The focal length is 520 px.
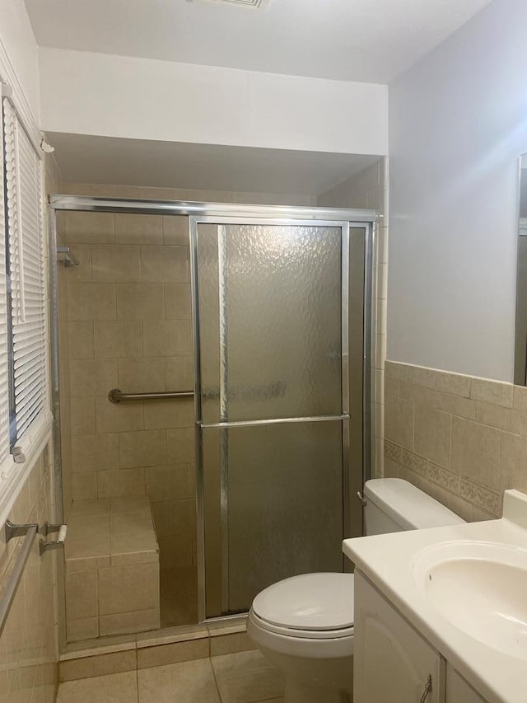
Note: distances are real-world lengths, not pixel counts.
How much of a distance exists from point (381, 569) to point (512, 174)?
1190 millimetres

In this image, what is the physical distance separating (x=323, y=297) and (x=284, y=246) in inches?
10.8

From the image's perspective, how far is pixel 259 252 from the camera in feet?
7.18

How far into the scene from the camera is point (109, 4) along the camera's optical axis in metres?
1.64

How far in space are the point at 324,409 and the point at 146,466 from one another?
4.28 feet

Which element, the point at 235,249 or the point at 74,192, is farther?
the point at 74,192

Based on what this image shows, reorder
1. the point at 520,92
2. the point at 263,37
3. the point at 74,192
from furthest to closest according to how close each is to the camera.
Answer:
the point at 74,192 → the point at 263,37 → the point at 520,92

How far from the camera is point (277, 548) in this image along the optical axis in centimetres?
232

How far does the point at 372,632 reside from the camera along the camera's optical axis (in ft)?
4.19

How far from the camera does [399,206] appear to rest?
222 cm

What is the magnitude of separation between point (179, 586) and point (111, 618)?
0.75 meters

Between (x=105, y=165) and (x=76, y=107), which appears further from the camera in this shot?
(x=105, y=165)

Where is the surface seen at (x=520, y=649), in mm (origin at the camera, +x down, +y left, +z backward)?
(640, -554, -1129)

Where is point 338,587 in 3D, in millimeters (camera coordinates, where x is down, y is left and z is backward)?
(838, -268, -1867)

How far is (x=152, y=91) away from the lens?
6.65ft

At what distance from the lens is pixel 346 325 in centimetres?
231

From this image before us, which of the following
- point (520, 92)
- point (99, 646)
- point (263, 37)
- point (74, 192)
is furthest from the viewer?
point (74, 192)

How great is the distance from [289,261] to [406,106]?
2.58 ft

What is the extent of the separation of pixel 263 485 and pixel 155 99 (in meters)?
1.63

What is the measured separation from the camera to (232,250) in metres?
2.15

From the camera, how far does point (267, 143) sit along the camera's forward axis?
216cm

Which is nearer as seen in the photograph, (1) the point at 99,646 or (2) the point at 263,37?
(2) the point at 263,37

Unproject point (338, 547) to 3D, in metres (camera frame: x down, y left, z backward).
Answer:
(0.90, -0.34, -2.40)
